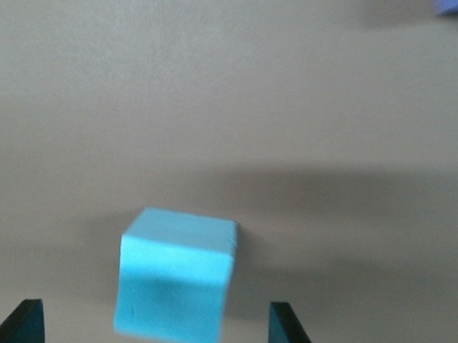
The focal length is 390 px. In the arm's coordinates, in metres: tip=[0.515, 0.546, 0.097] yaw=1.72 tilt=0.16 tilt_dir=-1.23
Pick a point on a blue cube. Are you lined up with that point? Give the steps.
Blue cube: at (177, 254)
Spot straight below the gripper: (178, 268)
Gap right in the image ~ 0.000 m
Gap up in the image ~ 0.008 m
Image right, in the arm's axes = (cos(yaw), sin(yaw)) = (cos(1.72), sin(1.72)) = (-0.149, 0.989)
Image up, in the arm's axes = (-sin(yaw), cos(yaw)) = (-0.989, -0.149)
Move = gap right * image right + gap up * image up = 0.000 * (-0.149, 0.989) + 0.008 * (-0.989, -0.149) = (-0.008, -0.001) m
Target = tip + move = (0.515, 0.546) + (-0.008, -0.001) = (0.507, 0.545) m
Distance to move = sqrt((-0.008)**2 + (-0.001)**2) = 0.008 m
Lined up (within 0.02 m)? 0.008 < 0.02, so yes
